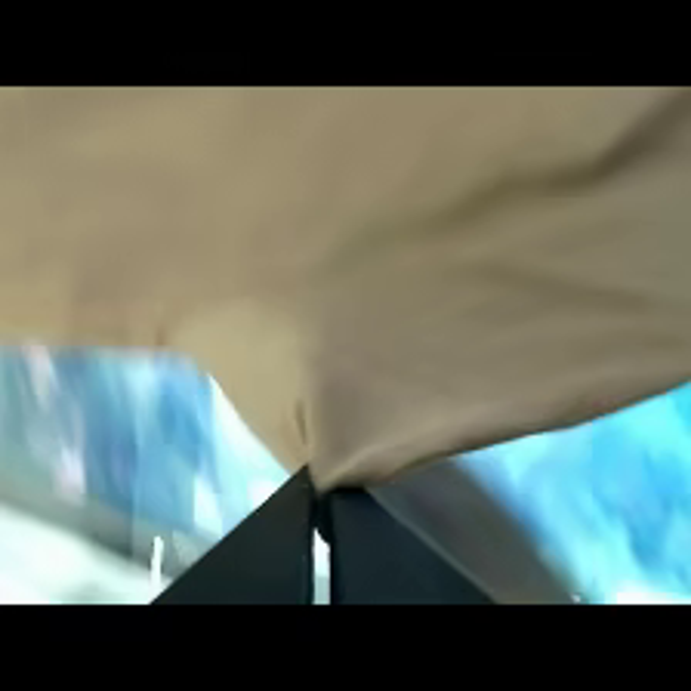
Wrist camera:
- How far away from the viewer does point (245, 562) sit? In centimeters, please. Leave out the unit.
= 11.2
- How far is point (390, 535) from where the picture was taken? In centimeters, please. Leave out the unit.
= 12.4
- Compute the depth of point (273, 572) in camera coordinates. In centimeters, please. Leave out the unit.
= 11.0
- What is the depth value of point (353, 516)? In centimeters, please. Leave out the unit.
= 13.1
